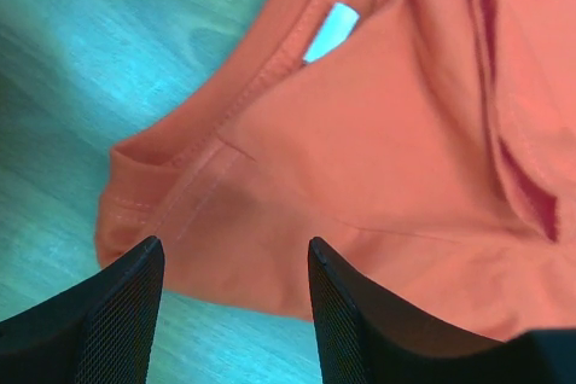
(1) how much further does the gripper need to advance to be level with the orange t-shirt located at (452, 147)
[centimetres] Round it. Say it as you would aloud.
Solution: seven centimetres
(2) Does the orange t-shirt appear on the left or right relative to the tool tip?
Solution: right
